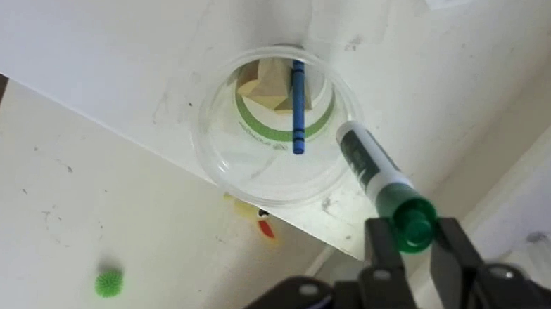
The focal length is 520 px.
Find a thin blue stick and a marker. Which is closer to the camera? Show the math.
Thin blue stick: at (298, 75), depth ≈ 36.9 cm
Marker: at (401, 205), depth ≈ 17.1 cm
Compare the depths: 17.1 < 36.9
Closer to the camera: marker
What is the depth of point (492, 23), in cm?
37.0
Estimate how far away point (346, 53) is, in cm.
37.8
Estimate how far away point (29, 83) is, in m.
0.384
